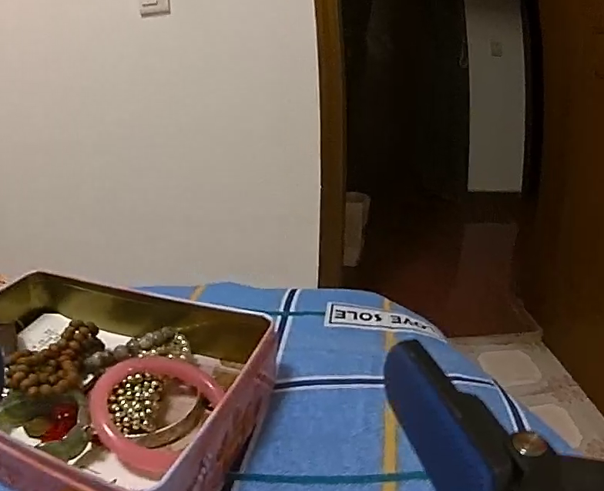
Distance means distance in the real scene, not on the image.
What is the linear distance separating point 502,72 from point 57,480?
3159mm

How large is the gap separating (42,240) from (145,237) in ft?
1.18

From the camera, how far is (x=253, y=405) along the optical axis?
252 mm

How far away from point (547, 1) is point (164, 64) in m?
1.26

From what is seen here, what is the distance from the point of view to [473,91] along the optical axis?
2765 mm

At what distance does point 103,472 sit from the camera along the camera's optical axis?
0.21 m

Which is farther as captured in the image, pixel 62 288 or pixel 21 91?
pixel 21 91

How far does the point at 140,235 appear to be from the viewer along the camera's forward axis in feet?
4.47

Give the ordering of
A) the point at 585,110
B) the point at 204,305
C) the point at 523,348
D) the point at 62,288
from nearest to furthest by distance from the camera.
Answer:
the point at 204,305, the point at 62,288, the point at 585,110, the point at 523,348

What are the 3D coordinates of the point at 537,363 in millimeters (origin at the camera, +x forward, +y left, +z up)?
(1371, -782, -382)

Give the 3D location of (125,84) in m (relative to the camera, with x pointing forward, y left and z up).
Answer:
(1.206, 0.486, 0.456)

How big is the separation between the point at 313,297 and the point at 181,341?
126 mm

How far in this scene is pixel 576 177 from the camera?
126.6 cm

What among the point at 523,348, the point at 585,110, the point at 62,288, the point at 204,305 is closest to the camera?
the point at 204,305

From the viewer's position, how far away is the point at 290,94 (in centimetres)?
123.5

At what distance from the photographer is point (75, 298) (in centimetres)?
32.7

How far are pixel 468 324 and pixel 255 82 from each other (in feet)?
3.71

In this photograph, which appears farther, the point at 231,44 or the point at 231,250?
the point at 231,250

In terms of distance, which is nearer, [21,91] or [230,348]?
[230,348]

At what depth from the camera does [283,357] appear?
316 millimetres

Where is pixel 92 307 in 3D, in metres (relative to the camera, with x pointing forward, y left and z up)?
(0.326, 0.154, -0.048)

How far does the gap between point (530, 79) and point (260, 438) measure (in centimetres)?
314.0

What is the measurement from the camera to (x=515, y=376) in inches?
51.84
